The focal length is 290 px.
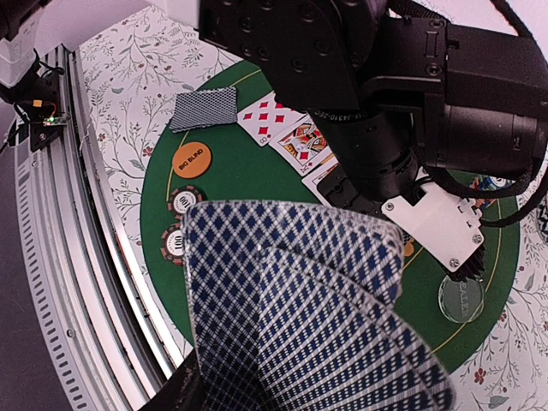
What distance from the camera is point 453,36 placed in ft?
0.32

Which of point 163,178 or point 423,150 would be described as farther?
point 163,178

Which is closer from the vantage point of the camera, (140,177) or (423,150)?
(423,150)

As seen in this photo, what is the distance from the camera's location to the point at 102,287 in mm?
288

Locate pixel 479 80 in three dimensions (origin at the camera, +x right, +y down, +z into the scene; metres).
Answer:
(0.081, -0.048, 0.089)

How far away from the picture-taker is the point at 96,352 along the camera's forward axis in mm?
259

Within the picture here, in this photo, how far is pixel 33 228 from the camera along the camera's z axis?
315 millimetres

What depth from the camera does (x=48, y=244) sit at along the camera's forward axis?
1.003 ft

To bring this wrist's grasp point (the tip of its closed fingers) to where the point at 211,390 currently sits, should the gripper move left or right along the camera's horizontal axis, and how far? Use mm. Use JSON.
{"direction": "left", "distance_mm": 19}

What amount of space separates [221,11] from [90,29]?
0.66 meters

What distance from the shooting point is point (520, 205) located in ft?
0.98

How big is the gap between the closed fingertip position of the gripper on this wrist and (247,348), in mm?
24

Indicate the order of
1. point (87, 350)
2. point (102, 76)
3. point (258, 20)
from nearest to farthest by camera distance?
point (258, 20)
point (87, 350)
point (102, 76)

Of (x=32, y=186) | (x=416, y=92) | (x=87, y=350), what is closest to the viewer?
(x=416, y=92)

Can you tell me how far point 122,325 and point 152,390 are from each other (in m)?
0.08

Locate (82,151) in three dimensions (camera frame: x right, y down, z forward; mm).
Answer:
(-285, -77, 362)

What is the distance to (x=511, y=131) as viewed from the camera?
0.10 metres

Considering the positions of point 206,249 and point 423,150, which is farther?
point 423,150

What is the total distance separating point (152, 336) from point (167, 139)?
240 millimetres

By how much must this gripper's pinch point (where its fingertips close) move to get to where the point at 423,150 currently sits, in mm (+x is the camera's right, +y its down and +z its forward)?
(72, -78, 36)

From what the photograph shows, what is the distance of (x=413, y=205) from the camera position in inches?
7.77

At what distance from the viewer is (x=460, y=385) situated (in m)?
0.23

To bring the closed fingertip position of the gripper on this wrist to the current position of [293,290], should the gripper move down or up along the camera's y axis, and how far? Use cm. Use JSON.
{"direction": "up", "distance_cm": 3.1}

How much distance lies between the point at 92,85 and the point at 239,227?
19.84 inches

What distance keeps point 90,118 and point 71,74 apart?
0.17 meters

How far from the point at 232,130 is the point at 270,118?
49 mm

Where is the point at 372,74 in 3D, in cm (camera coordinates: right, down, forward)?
(3.9, -5.2, 10.7)
